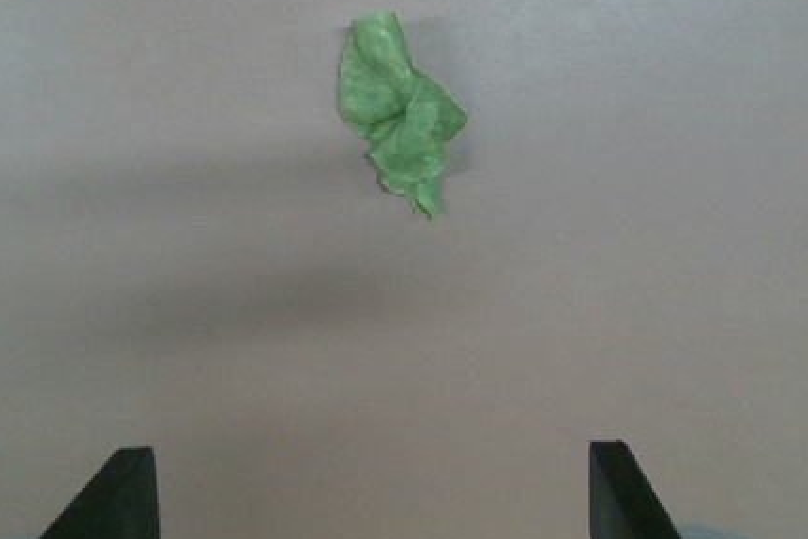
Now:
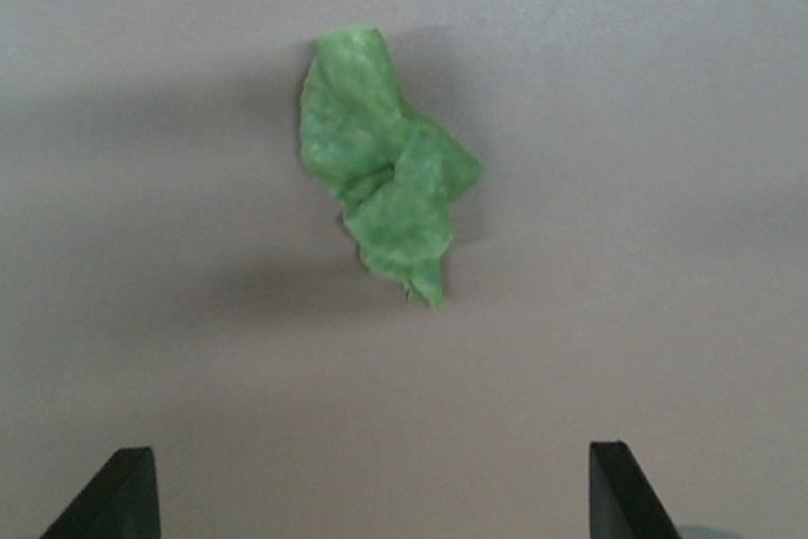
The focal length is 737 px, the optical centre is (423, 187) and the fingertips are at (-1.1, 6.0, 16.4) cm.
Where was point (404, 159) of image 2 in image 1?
[412, 104]
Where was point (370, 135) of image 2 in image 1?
[389, 89]
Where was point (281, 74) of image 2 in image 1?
[326, 49]
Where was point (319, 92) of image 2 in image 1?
[354, 59]
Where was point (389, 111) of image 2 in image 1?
[402, 69]
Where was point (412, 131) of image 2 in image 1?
[417, 84]
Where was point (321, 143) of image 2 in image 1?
[354, 95]
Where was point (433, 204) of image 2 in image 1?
[432, 136]
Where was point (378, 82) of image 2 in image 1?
[394, 49]
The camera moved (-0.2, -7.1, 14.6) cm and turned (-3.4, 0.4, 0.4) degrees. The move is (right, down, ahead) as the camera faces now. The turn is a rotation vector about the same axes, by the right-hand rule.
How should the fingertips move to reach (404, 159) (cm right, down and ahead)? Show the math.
Same point in image 1: (412, 104)
Lens distortion: small
With the camera's turn undone = (412, 104) rotated by (3.4, -0.4, -0.4) degrees = (406, 59)
Shift in y = 59 - 159 = -100 px
Pixels from centre = 59 - 187 = -128 px
Depth = (focal length × move down - pixels from centre × move ahead) / shift = (737 × (-7.1) - (-128) × 14.6) / (-100) = (-5232.7 - (-1868.8)) / (-100) = -3363.9 / (-100) = 33.6 cm
Right of the camera = (x - centre x) × depth / focal length = (404 - 423) × 33.6 / 737 = -0.9 cm
Down from the camera = (y - centre y) × depth / focal length = (159 - 187) × 33.6 / 737 = -1.3 cm
Offset = (right, down, depth) - fingertips = (-0.9, -1.3, 33.6) - (-1.1, 6.0, 16.4) = (0.2, -7.3, 17.2) cm
Is that point where the fingertips would close? no
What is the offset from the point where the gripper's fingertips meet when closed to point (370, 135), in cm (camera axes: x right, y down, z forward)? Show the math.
Same point in image 1: (389, 89)
Lens distortion: small
With the camera's turn undone = (389, 89) rotated by (3.4, -0.4, -0.4) degrees = (383, 44)
Shift in y = 44 - 135 = -91 px
Pixels from centre = 44 - 187 = -143 px
Depth = (focal length × move down - pixels from centre × move ahead) / shift = (737 × (-7.1) - (-143) × 14.6) / (-91) = (-5232.7 - (-2087.8)) / (-91) = -3144.9 / (-91) = 34.6 cm
Right of the camera = (x - centre x) × depth / focal length = (370 - 423) × 34.6 / 737 = -2.5 cm
Down from the camera = (y - centre y) × depth / focal length = (135 - 187) × 34.6 / 737 = -2.4 cm
Offset = (right, down, depth) - fingertips = (-2.5, -2.4, 34.6) - (-1.1, 6.0, 16.4) = (-1.4, -8.4, 18.2) cm
Is that point where the fingertips would close? no
